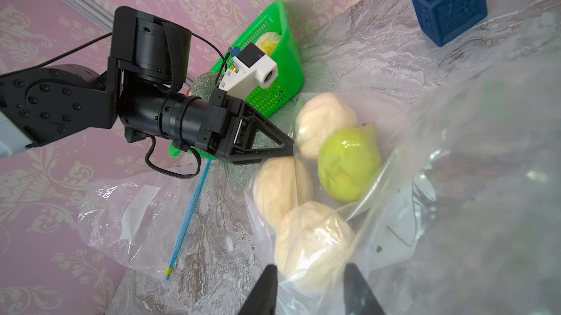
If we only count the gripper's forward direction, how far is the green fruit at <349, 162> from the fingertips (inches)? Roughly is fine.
5 inches along the approach axis.
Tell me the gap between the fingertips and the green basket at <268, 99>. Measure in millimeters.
372 millimeters away.
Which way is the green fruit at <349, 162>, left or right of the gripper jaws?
right
